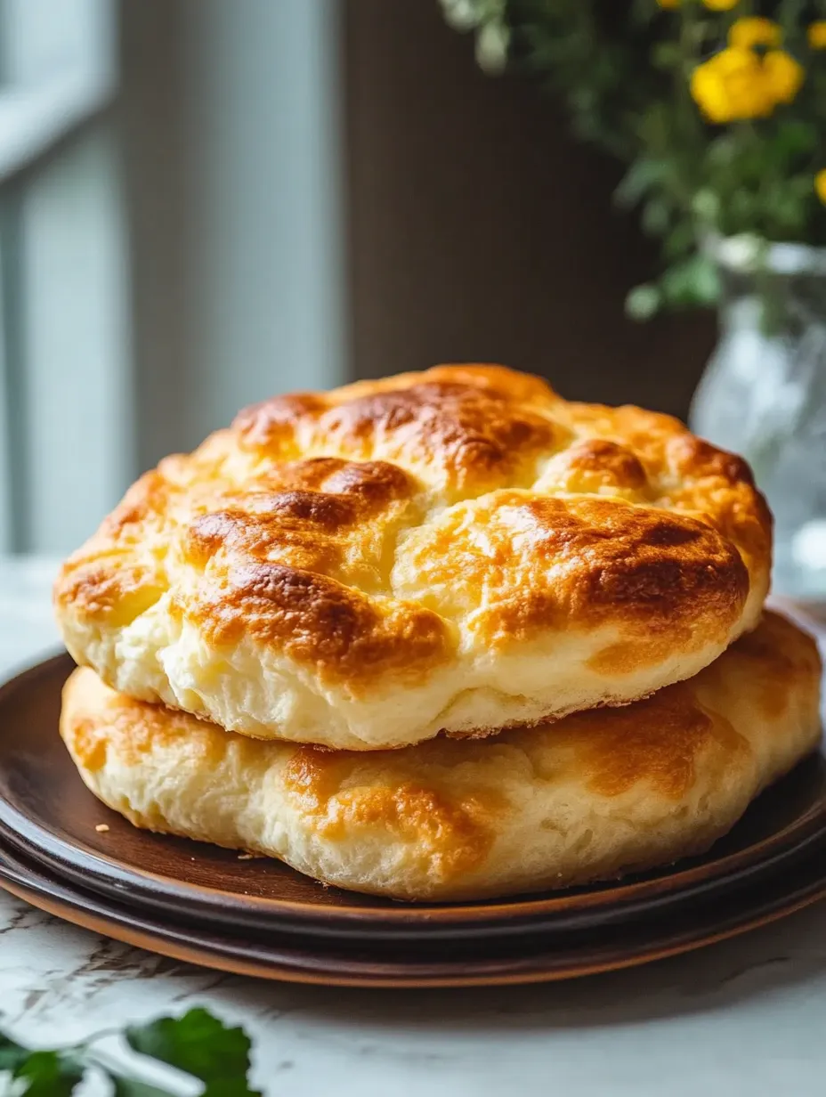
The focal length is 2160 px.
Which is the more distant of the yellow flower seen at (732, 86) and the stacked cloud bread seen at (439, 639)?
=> The yellow flower lies farther out.
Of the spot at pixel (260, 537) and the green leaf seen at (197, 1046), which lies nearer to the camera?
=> That's the green leaf seen at (197, 1046).
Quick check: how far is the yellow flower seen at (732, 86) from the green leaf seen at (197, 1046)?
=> It comes to 39.7 centimetres.
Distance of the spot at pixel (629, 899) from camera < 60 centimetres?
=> Yes
